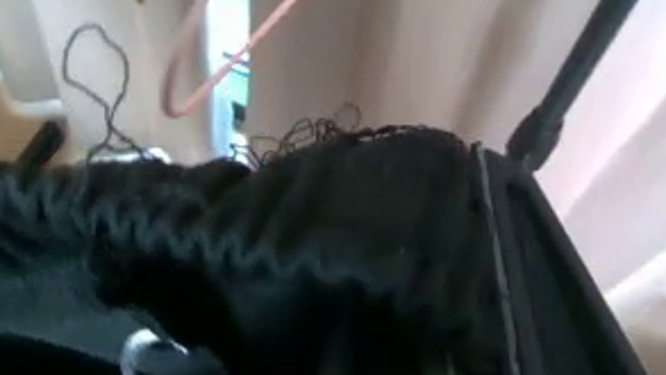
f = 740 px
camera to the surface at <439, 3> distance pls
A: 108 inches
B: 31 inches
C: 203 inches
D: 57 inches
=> B
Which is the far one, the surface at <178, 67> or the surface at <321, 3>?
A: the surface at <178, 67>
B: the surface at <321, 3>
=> A
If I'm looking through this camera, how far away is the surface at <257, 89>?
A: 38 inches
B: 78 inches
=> A
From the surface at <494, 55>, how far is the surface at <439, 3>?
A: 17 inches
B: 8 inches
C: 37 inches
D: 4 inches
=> D
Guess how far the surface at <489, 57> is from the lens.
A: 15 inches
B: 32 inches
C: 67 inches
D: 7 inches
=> B
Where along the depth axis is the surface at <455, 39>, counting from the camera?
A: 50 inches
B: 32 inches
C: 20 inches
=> B
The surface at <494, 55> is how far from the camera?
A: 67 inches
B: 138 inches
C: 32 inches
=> C
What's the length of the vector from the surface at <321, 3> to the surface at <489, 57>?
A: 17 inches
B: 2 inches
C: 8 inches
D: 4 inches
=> C
